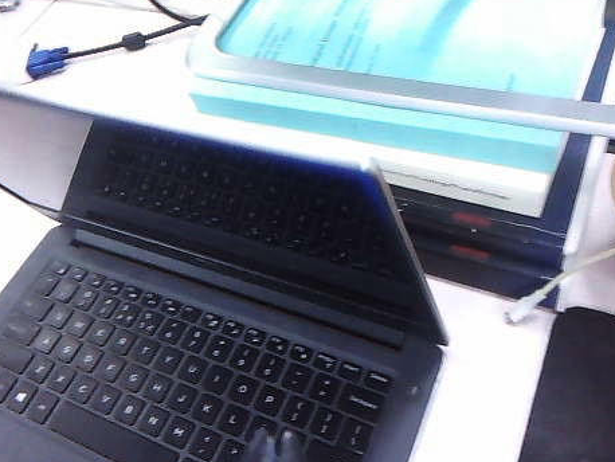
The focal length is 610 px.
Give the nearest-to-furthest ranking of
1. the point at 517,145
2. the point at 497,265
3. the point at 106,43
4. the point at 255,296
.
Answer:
1. the point at 517,145
2. the point at 497,265
3. the point at 255,296
4. the point at 106,43

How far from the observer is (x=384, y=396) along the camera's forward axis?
0.362 metres

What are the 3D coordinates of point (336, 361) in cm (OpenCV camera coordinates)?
(1.8, 8.1, 38.1)

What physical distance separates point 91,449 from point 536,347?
0.277 meters

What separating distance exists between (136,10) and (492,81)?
456 millimetres

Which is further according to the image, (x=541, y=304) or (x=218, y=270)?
(x=218, y=270)

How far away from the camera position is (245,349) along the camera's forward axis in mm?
398

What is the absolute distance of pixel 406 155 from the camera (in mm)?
389

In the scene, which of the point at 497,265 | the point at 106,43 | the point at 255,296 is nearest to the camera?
the point at 497,265

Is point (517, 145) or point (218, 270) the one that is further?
point (218, 270)

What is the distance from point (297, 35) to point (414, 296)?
0.735ft

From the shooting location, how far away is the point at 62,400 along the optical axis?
406mm

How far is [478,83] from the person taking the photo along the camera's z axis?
1.215 feet

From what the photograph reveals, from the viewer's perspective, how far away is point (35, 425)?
15.82 inches

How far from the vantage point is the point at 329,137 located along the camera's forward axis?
1.340 ft

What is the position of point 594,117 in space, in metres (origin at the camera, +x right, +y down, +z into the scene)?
(0.160, -0.063, 0.332)

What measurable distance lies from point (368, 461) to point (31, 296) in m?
0.272

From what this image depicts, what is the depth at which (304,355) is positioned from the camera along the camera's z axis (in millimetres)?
388

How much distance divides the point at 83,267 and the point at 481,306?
0.287 m

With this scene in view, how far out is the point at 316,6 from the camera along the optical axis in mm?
450

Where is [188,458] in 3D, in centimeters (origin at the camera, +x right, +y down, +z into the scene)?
(-6.9, 13.2, 36.7)

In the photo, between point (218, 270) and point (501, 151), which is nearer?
point (501, 151)

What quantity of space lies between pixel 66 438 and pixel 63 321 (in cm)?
8.3
